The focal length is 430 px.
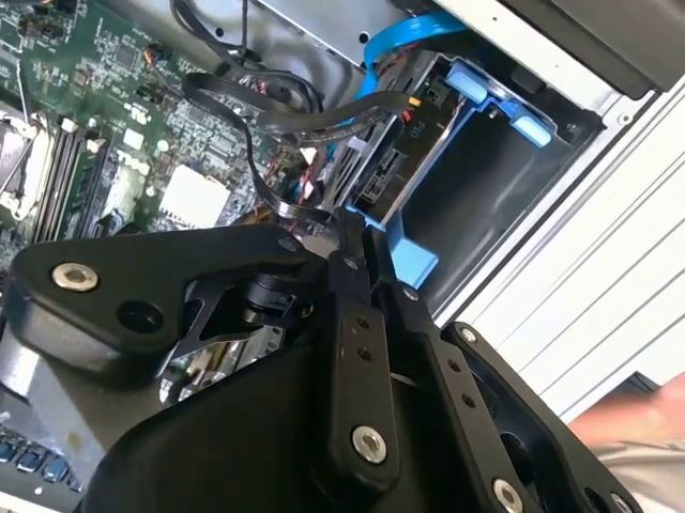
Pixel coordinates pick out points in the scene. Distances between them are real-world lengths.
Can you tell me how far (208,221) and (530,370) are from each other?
0.339 metres

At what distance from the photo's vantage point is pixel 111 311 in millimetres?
68

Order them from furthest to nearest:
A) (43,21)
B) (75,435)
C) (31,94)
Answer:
1. (31,94)
2. (43,21)
3. (75,435)

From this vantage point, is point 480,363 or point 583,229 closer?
point 480,363

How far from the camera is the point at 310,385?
0.081m

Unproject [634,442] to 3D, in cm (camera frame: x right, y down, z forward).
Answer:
(41.4, 26.7, 59.2)

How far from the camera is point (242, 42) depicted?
27.9 centimetres

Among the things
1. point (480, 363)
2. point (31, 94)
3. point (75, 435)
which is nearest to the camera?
point (75, 435)

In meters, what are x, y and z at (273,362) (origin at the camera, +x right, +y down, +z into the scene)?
(-0.013, 0.021, 0.082)

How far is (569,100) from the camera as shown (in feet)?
0.502

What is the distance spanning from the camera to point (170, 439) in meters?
0.060

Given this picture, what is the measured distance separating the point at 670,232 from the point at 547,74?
11.09 inches

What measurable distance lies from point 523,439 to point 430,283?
0.139 m

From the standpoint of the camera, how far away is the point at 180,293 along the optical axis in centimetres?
7.9

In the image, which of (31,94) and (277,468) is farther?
(31,94)

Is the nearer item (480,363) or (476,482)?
(476,482)

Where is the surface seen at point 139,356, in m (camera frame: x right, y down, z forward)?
(-0.031, 0.016, 0.066)

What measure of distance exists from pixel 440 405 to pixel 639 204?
1.123ft

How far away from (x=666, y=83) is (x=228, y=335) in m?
0.166

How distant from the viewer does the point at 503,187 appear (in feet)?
0.717

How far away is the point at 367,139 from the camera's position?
21.6 cm

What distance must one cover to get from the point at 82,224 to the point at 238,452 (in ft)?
1.161

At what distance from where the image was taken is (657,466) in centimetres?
64.4
